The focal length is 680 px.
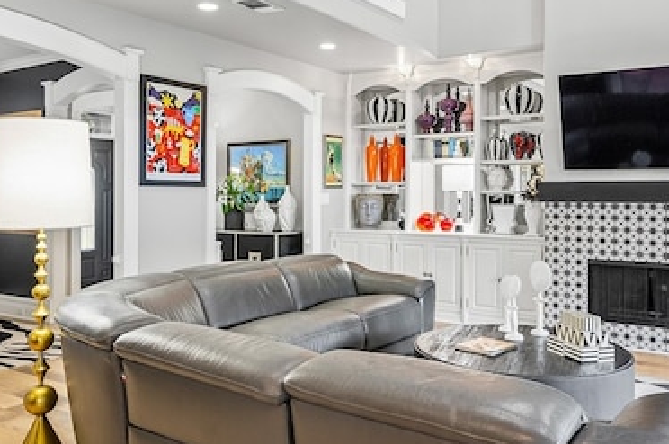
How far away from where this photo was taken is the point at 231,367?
2050mm

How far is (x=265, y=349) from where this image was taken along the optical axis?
2.10 metres

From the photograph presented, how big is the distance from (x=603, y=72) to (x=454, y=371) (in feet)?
13.8

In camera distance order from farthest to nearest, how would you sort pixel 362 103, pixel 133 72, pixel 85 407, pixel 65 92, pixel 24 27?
pixel 362 103, pixel 65 92, pixel 133 72, pixel 24 27, pixel 85 407

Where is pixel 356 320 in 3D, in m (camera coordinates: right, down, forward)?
(0.14, 0.58, 4.09)

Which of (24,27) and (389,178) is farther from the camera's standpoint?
(389,178)

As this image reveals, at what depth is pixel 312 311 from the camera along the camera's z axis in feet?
13.9

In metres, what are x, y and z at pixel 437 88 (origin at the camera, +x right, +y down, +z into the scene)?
(1.08, -1.39, 6.92)

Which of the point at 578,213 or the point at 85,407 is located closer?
the point at 85,407

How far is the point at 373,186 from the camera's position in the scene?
7.33 m

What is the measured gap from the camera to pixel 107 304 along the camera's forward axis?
8.92 ft

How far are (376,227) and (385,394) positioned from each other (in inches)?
218

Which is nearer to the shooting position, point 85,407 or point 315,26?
point 85,407

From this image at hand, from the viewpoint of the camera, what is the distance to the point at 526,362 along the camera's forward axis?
3162 mm

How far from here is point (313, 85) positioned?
684 cm

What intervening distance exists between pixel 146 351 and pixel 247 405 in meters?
0.45

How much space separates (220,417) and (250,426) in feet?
0.42

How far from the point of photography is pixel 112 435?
8.56ft

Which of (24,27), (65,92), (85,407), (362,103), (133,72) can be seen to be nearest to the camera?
(85,407)

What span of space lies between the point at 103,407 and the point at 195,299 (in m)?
1.17

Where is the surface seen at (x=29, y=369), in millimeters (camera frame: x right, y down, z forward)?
(-2083, 998, 4807)

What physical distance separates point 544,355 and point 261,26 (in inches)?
128

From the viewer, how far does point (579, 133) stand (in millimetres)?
5417
